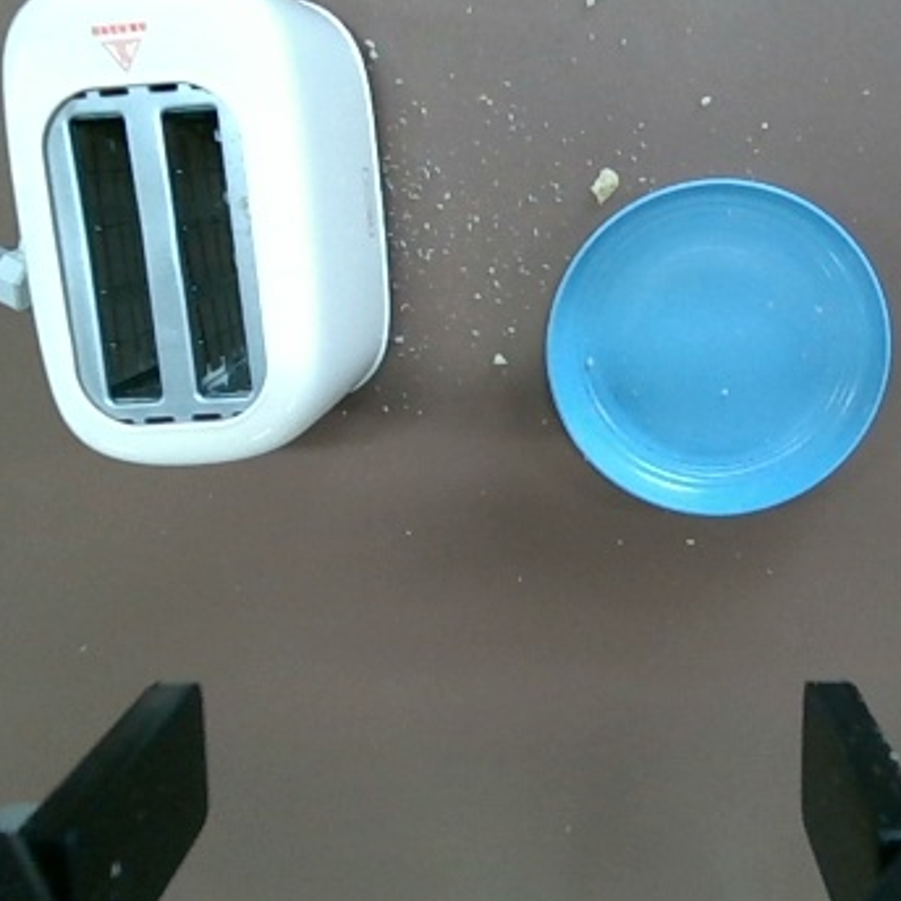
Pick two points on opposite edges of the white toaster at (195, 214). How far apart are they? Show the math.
Physical span ≈ 18.0 cm
Opposite edges: (19, 214), (381, 214)
Span in the image = 381 − 19 = 362 px
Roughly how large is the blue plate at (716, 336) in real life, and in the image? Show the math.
Physical span ≈ 19.7 cm
Opposite edges: (548, 347), (889, 347)
Span in the image = 889 − 548 = 341 px
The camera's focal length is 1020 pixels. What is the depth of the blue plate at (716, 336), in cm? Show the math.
Distance from the camera = focal length × physical span ÷ span in the image = 1020 × 19.7 ÷ 341 = 58.9 cm
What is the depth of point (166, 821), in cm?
13.6
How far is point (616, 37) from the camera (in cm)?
58.1
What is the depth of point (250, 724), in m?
0.67
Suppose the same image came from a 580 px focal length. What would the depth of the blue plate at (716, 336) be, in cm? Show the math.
Distance from the camera = focal length × physical span ÷ span in the image = 580 × 19.7 ÷ 341 = 33.5 cm
